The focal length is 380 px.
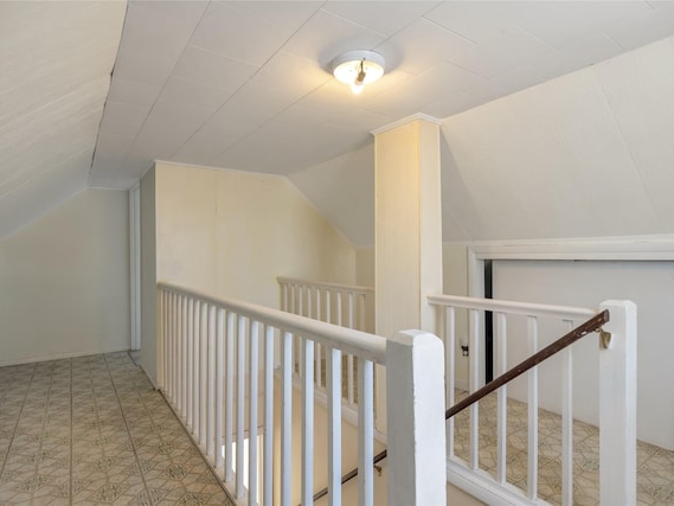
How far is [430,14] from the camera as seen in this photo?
55.9 inches

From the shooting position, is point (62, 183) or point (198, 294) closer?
point (198, 294)

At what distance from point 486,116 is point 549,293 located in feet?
5.11

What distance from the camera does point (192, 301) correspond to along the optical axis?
2.48 m

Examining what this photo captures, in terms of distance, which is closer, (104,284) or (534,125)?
(534,125)

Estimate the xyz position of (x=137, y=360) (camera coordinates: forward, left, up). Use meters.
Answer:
(4.25, 2.24, -1.21)

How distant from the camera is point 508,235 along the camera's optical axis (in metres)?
3.09

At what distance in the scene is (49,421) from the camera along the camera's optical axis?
2.72 meters

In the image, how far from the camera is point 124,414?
9.24 ft

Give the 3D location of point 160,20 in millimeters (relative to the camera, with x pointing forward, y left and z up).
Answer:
(1429, 666, 877)

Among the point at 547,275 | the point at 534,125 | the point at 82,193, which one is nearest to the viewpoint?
the point at 534,125

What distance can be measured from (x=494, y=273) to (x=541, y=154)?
130 centimetres

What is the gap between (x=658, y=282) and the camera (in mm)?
2463

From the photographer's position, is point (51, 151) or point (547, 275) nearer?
point (51, 151)

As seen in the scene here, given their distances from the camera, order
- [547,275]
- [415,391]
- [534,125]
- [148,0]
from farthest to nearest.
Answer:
[547,275], [534,125], [148,0], [415,391]

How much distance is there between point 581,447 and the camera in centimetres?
247

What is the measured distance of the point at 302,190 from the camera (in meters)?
4.25

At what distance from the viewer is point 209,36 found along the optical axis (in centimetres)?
155

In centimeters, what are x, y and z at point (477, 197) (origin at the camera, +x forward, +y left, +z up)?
(296, -111, 44)

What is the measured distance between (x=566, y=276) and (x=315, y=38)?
2539mm

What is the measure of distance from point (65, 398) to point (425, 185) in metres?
3.35

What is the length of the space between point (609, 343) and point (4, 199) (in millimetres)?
3762

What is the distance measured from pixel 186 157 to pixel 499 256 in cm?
284
